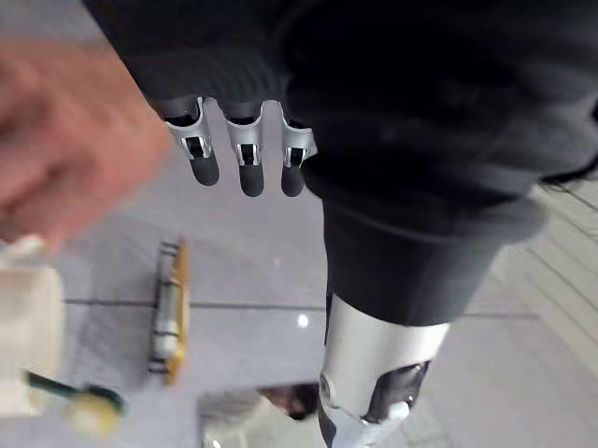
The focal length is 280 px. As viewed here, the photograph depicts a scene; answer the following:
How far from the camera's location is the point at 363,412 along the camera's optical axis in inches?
3.53

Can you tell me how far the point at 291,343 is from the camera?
2.192 ft

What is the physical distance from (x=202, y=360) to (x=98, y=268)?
302 mm

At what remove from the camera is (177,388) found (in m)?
0.52

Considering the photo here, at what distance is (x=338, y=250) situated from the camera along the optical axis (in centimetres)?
7.0

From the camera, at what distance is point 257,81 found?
63 mm

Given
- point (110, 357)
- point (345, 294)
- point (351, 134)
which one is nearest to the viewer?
point (351, 134)

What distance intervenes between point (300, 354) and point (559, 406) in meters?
0.87

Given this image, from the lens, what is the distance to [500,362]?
92.0 cm

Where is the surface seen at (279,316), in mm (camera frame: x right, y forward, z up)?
(-66, 705, -210)

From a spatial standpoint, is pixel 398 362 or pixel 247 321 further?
pixel 247 321

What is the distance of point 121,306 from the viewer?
22.60 inches

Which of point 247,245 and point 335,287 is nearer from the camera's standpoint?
point 335,287

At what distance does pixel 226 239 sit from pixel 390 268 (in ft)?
2.63

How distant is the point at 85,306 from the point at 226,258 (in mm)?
318

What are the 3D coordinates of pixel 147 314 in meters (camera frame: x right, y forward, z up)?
(-0.328, 0.584, -0.168)

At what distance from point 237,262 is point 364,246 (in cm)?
74.6

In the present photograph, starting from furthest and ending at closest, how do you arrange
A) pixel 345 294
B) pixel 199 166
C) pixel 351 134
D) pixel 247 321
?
pixel 247 321 > pixel 199 166 > pixel 345 294 > pixel 351 134

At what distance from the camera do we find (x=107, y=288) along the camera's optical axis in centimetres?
59.0

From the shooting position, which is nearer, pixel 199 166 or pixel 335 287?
pixel 335 287

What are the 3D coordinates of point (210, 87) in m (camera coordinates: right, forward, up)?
(-0.023, 0.068, 0.035)

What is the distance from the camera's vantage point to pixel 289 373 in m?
0.61

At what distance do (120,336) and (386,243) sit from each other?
0.63 m
